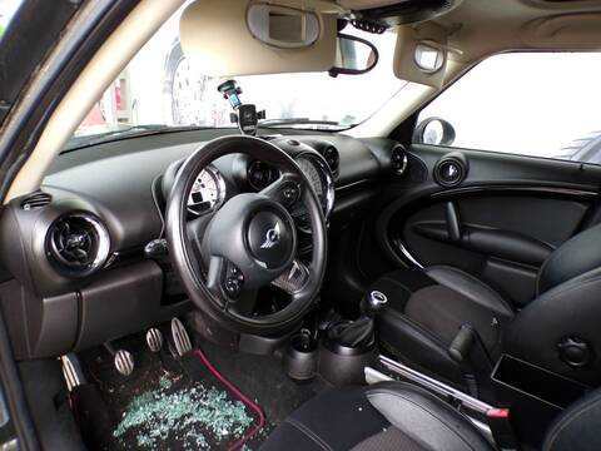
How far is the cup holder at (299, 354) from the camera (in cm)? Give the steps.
Edge pixels: (302, 327), (300, 381)
True size ≈ 16.4 cm
Apparent size = √((302 - 300)² + (381 - 327)²) = 54 px
Focal length ≈ 420 px
Depth = focal length × true size / apparent size = 420 × 16.4 / 54 = 127.6 cm
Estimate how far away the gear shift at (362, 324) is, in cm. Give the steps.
Edge pixels: (331, 342), (386, 294)
True size ≈ 20.4 cm
Apparent size = √((386 - 331)² + (342 - 294)²) = 73 px
Depth = focal length × true size / apparent size = 420 × 20.4 / 73 = 117.4 cm
